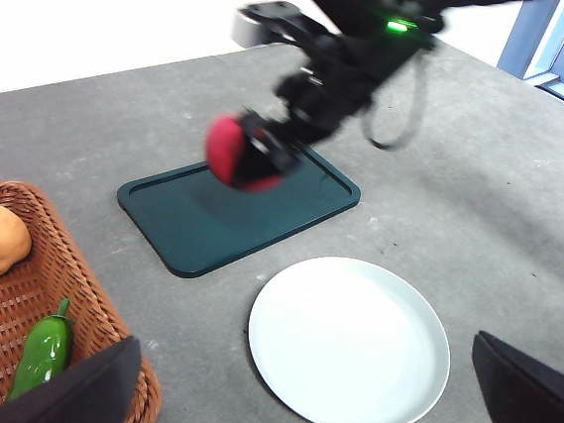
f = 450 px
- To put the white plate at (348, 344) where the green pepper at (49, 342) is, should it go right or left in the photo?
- Left.
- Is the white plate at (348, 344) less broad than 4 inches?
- Nope.
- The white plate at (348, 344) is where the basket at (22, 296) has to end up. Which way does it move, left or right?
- Right.
